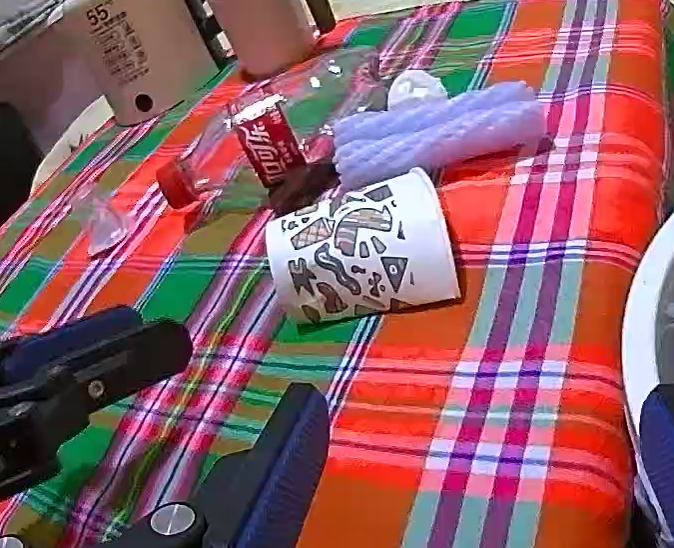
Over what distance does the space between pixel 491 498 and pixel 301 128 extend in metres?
0.310

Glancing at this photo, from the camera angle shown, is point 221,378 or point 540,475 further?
point 221,378

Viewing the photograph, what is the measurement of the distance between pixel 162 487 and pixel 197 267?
14.5cm

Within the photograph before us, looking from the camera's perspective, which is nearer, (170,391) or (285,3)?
(170,391)

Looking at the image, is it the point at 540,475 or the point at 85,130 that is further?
the point at 85,130

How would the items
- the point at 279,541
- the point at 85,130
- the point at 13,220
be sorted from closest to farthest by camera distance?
1. the point at 279,541
2. the point at 13,220
3. the point at 85,130

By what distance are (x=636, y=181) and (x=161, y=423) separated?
0.249 metres

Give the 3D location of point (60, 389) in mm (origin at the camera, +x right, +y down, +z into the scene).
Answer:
(-80, 32, 161)

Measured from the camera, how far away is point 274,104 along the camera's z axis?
35.3 cm

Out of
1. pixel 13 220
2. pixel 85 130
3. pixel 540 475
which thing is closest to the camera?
pixel 540 475

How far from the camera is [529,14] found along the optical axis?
0.440 metres

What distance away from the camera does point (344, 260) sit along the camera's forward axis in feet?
0.856

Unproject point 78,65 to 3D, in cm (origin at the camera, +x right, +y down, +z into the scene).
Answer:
(-58.2, -43.2, 120.7)

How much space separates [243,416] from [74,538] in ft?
0.326

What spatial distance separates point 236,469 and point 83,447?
0.735 feet

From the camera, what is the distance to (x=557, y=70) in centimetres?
36.4

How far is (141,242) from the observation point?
408mm

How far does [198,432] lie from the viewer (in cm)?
25.7

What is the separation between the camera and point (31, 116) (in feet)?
4.250

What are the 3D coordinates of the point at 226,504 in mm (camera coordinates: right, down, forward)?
(-18, 34, 86)

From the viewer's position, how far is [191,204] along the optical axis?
16.43 inches

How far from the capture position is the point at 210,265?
1.151ft

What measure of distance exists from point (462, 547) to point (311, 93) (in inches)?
15.03
